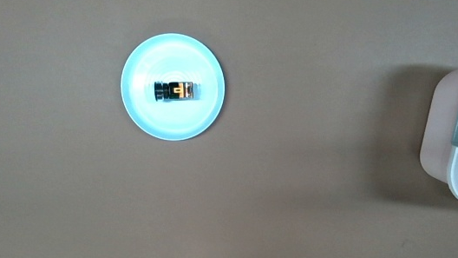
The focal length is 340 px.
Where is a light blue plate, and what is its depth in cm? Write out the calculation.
Location: (171, 56)
Edges: (172, 34), (172, 140)
Size in pixels = 140 - 34 = 106 px
True size: about 18.5 cm
Distance = focal length * true size / size in pixels = 340 * 18.5 / 106 = 59.3 cm
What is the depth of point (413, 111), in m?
0.614
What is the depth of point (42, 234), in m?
0.676
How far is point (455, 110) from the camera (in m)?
0.506
